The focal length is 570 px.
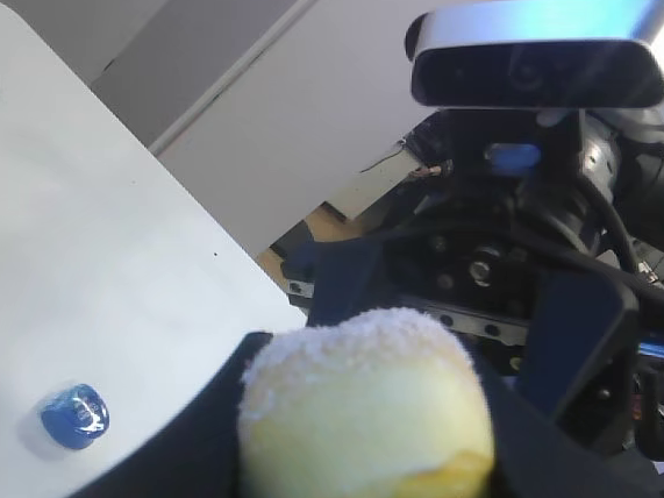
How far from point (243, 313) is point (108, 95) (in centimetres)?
120.9

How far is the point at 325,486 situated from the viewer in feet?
0.25

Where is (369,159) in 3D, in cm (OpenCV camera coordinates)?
(9.2, -21.9, 139.5)

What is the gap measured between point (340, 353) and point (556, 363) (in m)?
0.09

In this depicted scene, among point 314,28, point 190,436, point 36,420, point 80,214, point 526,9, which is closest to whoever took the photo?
point 190,436

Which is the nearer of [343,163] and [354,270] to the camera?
[354,270]

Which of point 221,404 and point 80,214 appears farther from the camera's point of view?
point 80,214

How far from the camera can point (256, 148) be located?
4.583ft

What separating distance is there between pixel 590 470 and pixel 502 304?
122 mm

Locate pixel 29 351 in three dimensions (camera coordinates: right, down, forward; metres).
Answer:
(-0.214, 0.073, 0.418)

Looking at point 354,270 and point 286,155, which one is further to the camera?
point 286,155

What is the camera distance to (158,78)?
4.906 feet

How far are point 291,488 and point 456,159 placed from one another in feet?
0.52

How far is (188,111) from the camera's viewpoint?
1.39 metres

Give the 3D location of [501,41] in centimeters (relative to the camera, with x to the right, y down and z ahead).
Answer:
(5.2, -6.3, 17.2)

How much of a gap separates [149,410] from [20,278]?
0.14 m

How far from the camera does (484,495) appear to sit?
0.256 ft

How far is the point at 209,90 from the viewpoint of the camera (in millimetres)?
1367

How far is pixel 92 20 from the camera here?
62.63 inches

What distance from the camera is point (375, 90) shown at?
1310 millimetres

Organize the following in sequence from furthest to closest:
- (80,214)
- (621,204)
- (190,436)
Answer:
(80,214) → (621,204) → (190,436)

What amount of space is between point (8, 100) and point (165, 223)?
0.19 meters

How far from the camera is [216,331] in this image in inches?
23.34
